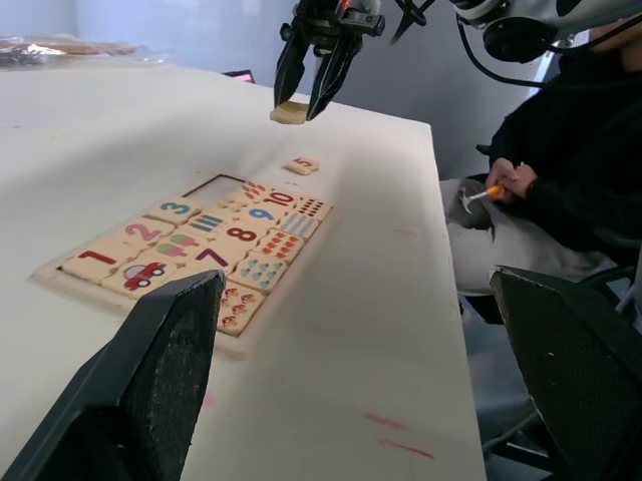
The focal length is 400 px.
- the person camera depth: 96.4 cm
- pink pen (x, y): Not in view
